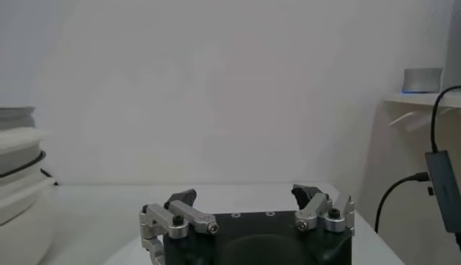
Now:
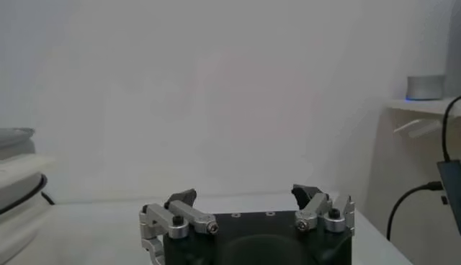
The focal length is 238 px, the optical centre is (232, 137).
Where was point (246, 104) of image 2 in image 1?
[243, 92]
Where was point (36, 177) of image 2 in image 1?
[35, 150]
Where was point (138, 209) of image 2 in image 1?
[136, 191]
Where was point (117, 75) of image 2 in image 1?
[119, 61]
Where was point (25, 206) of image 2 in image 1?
[23, 174]
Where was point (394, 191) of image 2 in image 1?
[388, 185]
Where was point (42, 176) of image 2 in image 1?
[41, 151]
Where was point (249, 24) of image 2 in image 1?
[248, 13]
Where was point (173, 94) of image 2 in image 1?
[172, 81]
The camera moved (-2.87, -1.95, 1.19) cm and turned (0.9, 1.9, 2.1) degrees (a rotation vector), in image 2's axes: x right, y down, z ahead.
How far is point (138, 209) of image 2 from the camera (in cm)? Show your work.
In image 1: (136, 191)
Lens distortion: small
Without the rotation = (136, 191) rotated by (-0.9, -1.9, -2.1) degrees = (128, 199)
Parallax in x = 128 - 138 = -10 px
Pixels from centre = 128 - 232 = -104 px
Depth = (focal length * move right - pixels from centre * move ahead) / parallax = (238 * (-2.87) - (-104) * 1.19) / (-10) = (-683.06 - (-123.76)) / (-10) = -559.3 / (-10) = 55.9 cm
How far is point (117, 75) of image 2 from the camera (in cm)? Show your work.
In image 1: (119, 61)
Lens distortion: small
Without the rotation = (119, 61) rotated by (-0.9, -1.9, -2.1) degrees = (107, 68)
Parallax in x = 107 - 117 = -10 px
Pixels from centre = 107 - 232 = -125 px
Depth = (focal length * move right - pixels from centre * move ahead) / parallax = (238 * (-2.87) - (-125) * 1.19) / (-10) = (-683.06 - (-148.75)) / (-10) = -534.31 / (-10) = 53.4 cm
